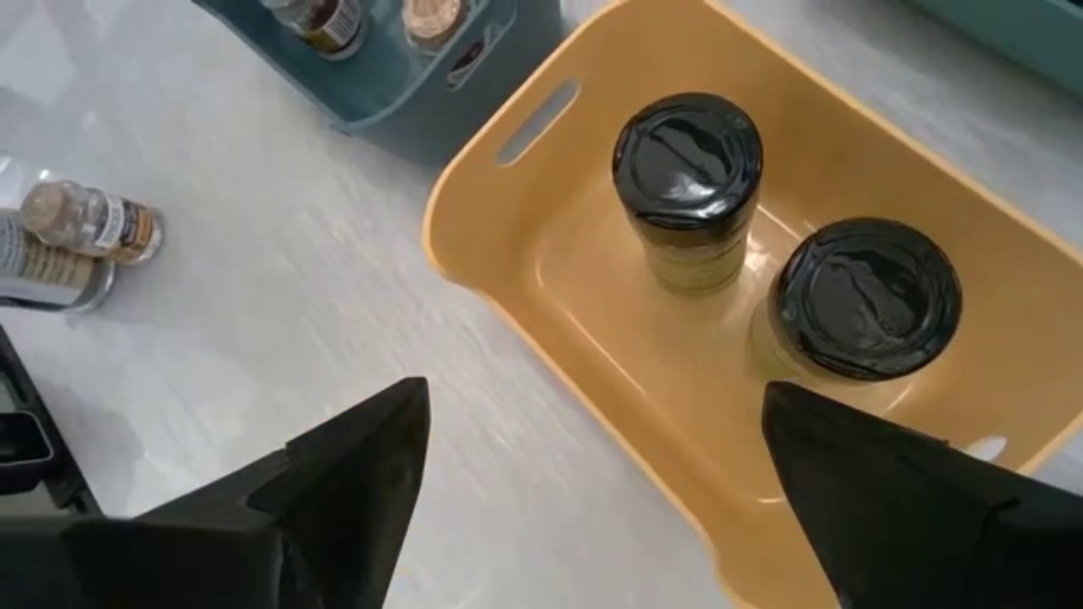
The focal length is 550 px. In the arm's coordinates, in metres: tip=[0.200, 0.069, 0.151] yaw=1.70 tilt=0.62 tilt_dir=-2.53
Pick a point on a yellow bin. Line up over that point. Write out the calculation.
Yellow bin: at (559, 322)
Where the gripper would land: (673, 405)
Offset right in the picture ≈ -0.051 m
Offset up in the picture ≈ 0.039 m
Picture right, in the arm's axes = (cos(yaw), sin(yaw)) = (cos(1.70), sin(1.70)) = (-0.129, 0.992)
Picture up, in the arm's axes = (-sin(yaw), cos(yaw)) = (-0.992, -0.129)
Move = offset right × picture right + offset up × picture up = -0.051 × (-0.129, 0.992) + 0.039 × (-0.992, -0.129) = (-0.032, -0.056) m
Goal = tip + move = (0.200, 0.069) + (-0.032, -0.056) = (0.168, 0.013) m
Length of the move = √((-0.032)² + (-0.056)²) = 0.064 m
Lined up before the move (within 0.02 m)? 0.064 ≥ 0.02, so no
